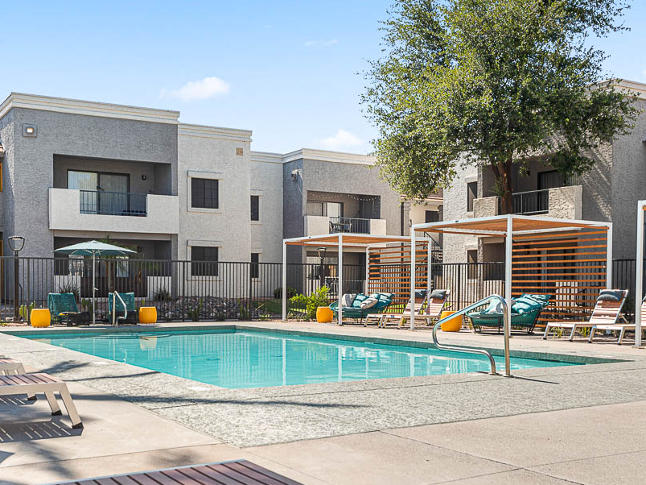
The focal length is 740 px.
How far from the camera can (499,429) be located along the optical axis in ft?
17.7

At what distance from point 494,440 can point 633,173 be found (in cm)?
2281

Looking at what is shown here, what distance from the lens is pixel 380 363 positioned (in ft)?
40.6

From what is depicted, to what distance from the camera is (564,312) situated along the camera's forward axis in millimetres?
18361

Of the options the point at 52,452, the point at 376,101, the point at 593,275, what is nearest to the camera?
the point at 52,452

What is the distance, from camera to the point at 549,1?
2308cm

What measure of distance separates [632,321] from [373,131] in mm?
10002

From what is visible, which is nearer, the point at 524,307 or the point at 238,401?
the point at 238,401

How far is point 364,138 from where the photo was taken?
24917 millimetres

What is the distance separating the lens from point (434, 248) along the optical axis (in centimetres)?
3224

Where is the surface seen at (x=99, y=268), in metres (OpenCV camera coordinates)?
(-7.66, 0.91, 25.19)

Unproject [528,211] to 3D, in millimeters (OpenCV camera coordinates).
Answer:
(7804, -1151, 28411)

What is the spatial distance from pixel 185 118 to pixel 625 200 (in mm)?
16033

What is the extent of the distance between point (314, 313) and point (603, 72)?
38.6 feet

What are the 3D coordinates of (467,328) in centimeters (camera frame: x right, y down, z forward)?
(363, 216, 1861)

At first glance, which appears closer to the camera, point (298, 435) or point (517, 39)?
point (298, 435)

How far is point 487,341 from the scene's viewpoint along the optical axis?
14.0 m

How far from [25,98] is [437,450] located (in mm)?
23220

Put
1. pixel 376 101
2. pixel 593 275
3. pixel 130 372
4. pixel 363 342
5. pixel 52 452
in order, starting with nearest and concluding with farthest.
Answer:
pixel 52 452 < pixel 130 372 < pixel 363 342 < pixel 593 275 < pixel 376 101

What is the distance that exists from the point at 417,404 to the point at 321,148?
26629mm

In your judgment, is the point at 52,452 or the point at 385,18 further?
the point at 385,18

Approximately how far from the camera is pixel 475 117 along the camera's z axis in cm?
2149

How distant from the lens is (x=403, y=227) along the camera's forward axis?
3568cm
